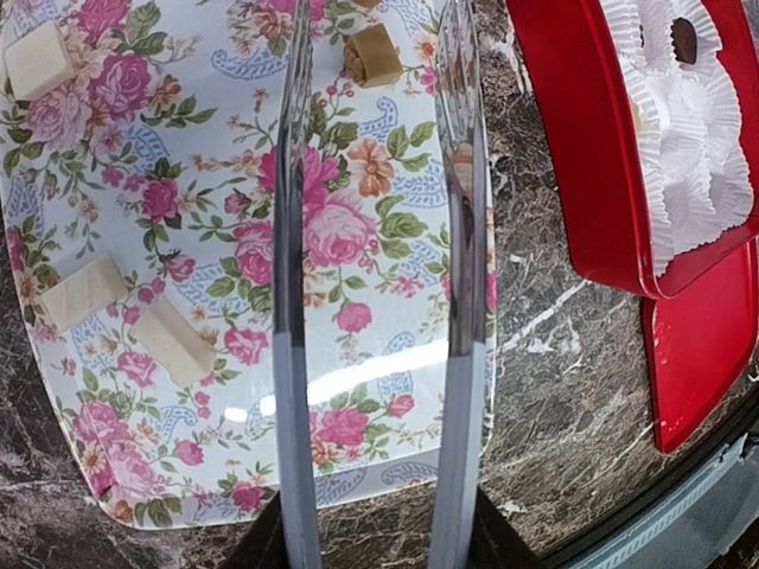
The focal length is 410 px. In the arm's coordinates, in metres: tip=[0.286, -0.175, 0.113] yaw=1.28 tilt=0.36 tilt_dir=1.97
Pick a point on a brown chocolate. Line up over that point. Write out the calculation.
Brown chocolate: pixel (683, 32)
Spot straight below the gripper: (318, 367)
Error right in the image ≈ 0.246 m
Error up in the image ≈ 0.203 m
Image right, in the arm's axes = (cos(yaw), sin(yaw)) = (cos(1.28), sin(1.28)) = (0.287, 0.958)
Image up, in the arm's axes = (-sin(yaw), cos(yaw)) = (-0.958, 0.287)
Move = error right · image right + error up · image up = 0.246 · (0.287, 0.958) + 0.203 · (-0.958, 0.287) = (-0.124, 0.294) m
Target = tip + move = (0.286, -0.175) + (-0.124, 0.294) = (0.162, 0.119) m
Distance to move = √((-0.124)² + 0.294²) = 0.319 m
Already lined up (within 0.02 m)? 0.319 ≥ 0.02, so no
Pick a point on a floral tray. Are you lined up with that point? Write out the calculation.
Floral tray: pixel (140, 162)
Spot straight below the gripper: (318, 367)
Error right in the image ≈ -0.072 m
Error up in the image ≈ 0.095 m
Image right, in the arm's axes = (cos(yaw), sin(yaw)) = (cos(1.28), sin(1.28)) = (0.287, 0.958)
Image up, in the arm's axes = (-sin(yaw), cos(yaw)) = (-0.958, 0.287)
Move = error right · image right + error up · image up = -0.072 · (0.287, 0.958) + 0.095 · (-0.958, 0.287) = (-0.112, -0.042) m
Target = tip + move = (0.286, -0.175) + (-0.112, -0.042) = (0.174, -0.217) m
Distance to move = √((-0.112)² + (-0.042)²) = 0.120 m
Lined up (within 0.02 m)? 0.120 ≥ 0.02, so no
